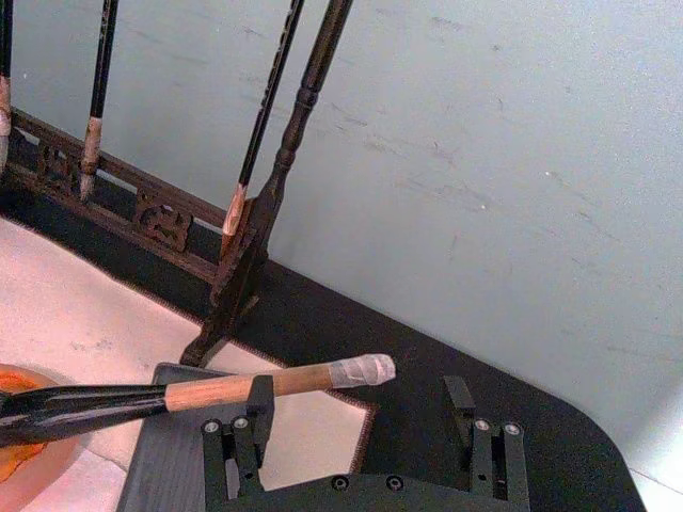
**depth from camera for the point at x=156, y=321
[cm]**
33.5 centimetres.

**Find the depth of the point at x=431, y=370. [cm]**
41.3 centimetres.

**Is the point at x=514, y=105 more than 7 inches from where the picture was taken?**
Yes.

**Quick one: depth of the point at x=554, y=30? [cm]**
34.5 centimetres.

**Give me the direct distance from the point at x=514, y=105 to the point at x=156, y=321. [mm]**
358 millimetres.

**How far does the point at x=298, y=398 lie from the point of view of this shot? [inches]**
12.6 inches.

